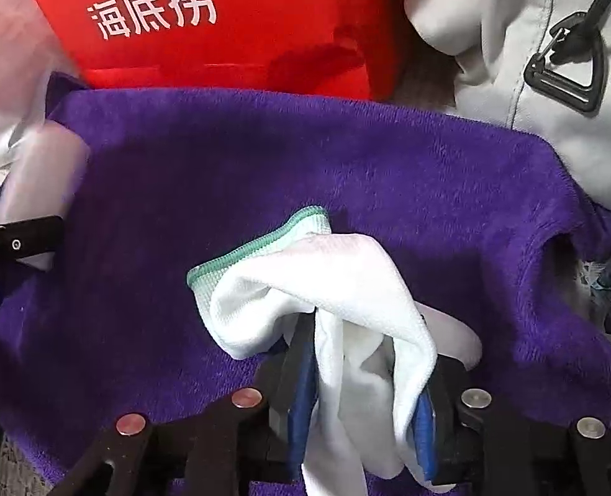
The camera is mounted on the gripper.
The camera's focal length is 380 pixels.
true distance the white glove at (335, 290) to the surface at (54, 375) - 17.9 centimeters
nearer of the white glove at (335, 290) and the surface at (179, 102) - The white glove at (335, 290)
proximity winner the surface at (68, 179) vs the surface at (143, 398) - The surface at (143, 398)
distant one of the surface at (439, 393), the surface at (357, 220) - The surface at (357, 220)
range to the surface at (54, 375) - 16.9 centimeters
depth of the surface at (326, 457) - 10.1 centimeters
